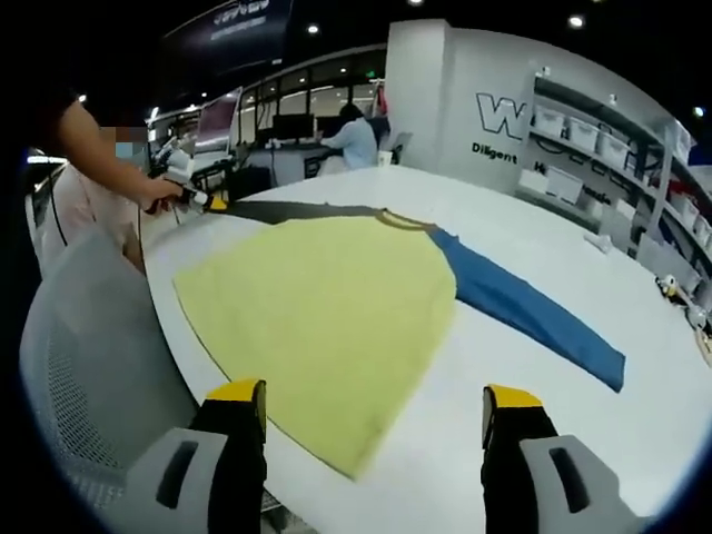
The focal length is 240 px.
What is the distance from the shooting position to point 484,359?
0.21 meters

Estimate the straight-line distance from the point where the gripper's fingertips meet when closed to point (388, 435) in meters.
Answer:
0.07

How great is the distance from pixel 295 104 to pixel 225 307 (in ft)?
16.47

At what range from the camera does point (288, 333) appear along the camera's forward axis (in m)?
0.23

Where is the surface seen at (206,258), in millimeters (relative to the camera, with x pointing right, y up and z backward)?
(-279, 33, -334)

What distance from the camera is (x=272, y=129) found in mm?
2280

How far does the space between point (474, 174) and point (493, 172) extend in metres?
0.23

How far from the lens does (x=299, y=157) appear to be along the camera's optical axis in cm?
200.9

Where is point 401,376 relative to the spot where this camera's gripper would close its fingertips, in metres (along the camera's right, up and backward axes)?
(0.017, -0.032, -0.068)

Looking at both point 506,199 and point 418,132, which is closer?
point 506,199

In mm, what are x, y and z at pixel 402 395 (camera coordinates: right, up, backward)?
(28, -99, -180)

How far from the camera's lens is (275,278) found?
0.30 m

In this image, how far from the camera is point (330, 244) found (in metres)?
0.38

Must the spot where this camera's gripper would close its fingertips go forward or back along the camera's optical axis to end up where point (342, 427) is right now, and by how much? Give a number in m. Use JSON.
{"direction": "forward", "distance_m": 0.026}

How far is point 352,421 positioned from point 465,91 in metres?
2.96

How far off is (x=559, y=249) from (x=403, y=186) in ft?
1.77

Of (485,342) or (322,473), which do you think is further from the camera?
(485,342)

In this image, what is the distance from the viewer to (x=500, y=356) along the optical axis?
21.5 cm

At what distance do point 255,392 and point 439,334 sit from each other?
0.20 meters

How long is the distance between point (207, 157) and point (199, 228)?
39.5 centimetres

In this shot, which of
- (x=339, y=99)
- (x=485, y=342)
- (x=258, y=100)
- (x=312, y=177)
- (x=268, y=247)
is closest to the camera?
(x=485, y=342)

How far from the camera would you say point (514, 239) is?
473 millimetres

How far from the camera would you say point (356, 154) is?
2.01 m

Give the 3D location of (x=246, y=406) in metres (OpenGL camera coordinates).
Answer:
(-0.050, -0.053, -0.077)

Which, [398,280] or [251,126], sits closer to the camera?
[398,280]

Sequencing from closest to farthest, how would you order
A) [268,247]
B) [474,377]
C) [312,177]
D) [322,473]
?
[322,473] → [474,377] → [268,247] → [312,177]

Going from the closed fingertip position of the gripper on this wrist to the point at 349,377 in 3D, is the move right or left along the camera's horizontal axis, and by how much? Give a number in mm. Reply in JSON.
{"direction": "left", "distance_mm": 28}
